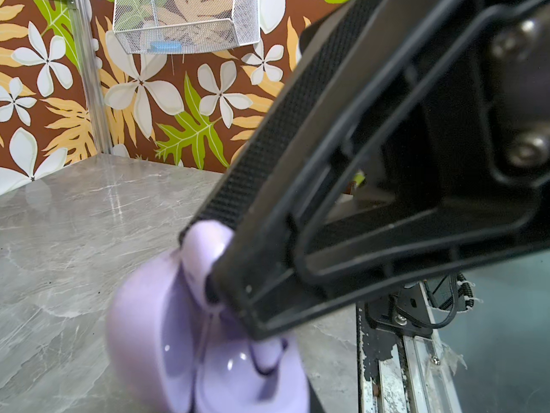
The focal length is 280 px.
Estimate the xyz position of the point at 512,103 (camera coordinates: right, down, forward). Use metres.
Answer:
(0.047, -0.019, 0.062)

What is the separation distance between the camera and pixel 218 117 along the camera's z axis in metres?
0.716

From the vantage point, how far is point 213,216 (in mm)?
60

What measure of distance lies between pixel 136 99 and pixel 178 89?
14.4cm

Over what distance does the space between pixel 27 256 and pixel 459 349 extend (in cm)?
58.7

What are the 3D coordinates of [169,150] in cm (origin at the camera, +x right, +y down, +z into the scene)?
(-30.7, -15.2, 79.6)

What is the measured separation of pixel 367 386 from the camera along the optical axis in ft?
0.979

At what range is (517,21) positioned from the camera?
0.172 ft

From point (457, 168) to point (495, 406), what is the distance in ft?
1.095

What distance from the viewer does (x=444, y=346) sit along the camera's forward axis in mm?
346

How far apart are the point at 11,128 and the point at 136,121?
288mm

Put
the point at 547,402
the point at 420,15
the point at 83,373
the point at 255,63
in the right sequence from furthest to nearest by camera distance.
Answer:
the point at 255,63 > the point at 547,402 > the point at 83,373 > the point at 420,15

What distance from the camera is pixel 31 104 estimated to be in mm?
605

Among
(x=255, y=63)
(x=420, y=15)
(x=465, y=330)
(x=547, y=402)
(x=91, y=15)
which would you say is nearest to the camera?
(x=420, y=15)

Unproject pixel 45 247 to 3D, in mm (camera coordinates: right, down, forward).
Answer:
(-364, 60, 419)

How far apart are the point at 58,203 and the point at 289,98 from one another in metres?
0.642

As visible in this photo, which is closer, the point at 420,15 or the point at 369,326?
the point at 420,15

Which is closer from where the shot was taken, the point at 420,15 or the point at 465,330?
the point at 420,15

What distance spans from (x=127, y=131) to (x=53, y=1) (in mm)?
322

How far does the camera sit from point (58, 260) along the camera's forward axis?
0.397 metres

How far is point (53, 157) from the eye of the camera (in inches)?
26.76

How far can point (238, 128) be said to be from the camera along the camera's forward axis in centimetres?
71.7

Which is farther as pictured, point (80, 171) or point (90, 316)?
point (80, 171)
